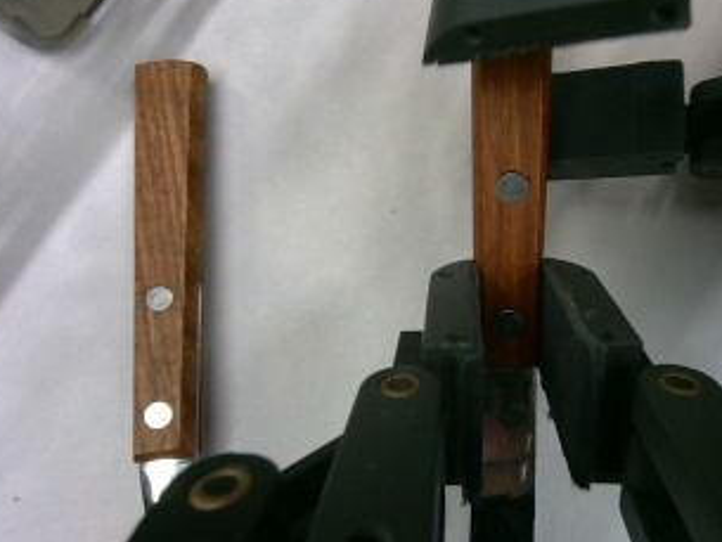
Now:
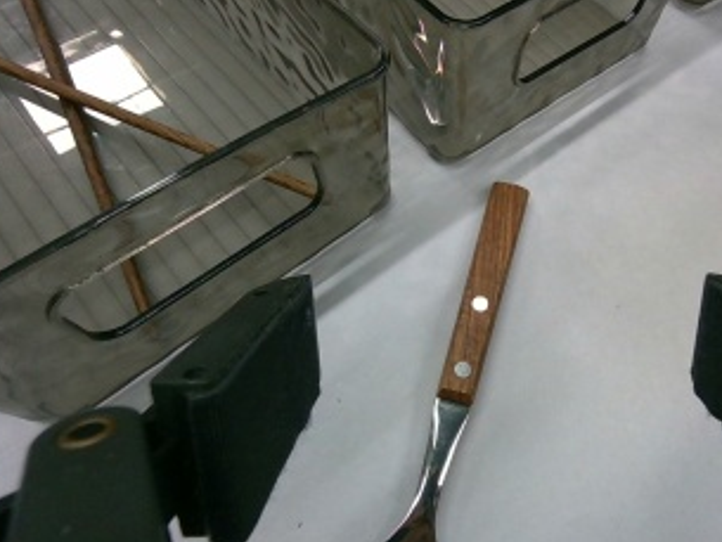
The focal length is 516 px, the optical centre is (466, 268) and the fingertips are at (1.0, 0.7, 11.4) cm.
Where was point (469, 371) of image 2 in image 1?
[169, 414]
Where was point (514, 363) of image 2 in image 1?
[255, 352]
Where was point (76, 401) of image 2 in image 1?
out of view
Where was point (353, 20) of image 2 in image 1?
out of view
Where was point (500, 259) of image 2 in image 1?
[174, 209]
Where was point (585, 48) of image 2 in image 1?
out of view
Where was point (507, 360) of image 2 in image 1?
[247, 352]
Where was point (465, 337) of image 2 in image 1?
[149, 361]
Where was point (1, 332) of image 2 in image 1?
out of view
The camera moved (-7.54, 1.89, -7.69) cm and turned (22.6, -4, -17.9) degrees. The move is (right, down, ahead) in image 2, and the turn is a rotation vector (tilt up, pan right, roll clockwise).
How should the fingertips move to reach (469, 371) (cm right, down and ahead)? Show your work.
Same point in image 1: (169, 414)
Lens distortion: small
With the camera's turn undone = (169, 414) rotated by (-22.6, 4, 17.9) degrees = (102, 541)
Disparity in x = 102 - 469 = -367 px
Pixels from centre = 102 - 466 = -364 px
Depth = (focal length × move right - pixels from centre × move ahead) / disparity = (516 × (-7.54) - (-364) × (-7.69)) / (-367) = (-3890.64 - 2799.16) / (-367) = -6689.8 / (-367) = 18.2 cm
Right of the camera = (x - centre x) × depth / focal length = (469 - 466) × 18.2 / 516 = 0.1 cm
Down from the camera = (y - centre y) × depth / focal length = (371 - 268) × 18.2 / 516 = 3.6 cm
From the fingertips = (right, down, depth) - fingertips = (0.1, 3.6, 18.2) - (1.0, 0.7, 11.4) = (-0.9, 2.9, 6.8) cm
Between the fingers? no
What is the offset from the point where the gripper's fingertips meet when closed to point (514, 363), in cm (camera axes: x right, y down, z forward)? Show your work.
Same point in image 1: (255, 352)
Lens distortion: small
With the camera's turn undone = (255, 352) rotated by (-22.6, 4, 17.9) degrees = (222, 502)
Disparity in x = 222 - 514 = -292 px
Pixels from centre = 222 - 466 = -244 px
Depth = (focal length × move right - pixels from centre × move ahead) / disparity = (516 × (-7.54) - (-244) × (-7.69)) / (-292) = (-3890.64 - 1876.36) / (-292) = -5767 / (-292) = 19.8 cm
Right of the camera = (x - centre x) × depth / focal length = (514 - 466) × 19.8 / 516 = 1.8 cm
Down from the camera = (y - centre y) × depth / focal length = (363 - 268) × 19.8 / 516 = 3.6 cm
From the fingertips = (right, down, depth) - fingertips = (1.8, 3.6, 19.8) - (1.0, 0.7, 11.4) = (0.8, 2.9, 8.4) cm
Between the fingers? no
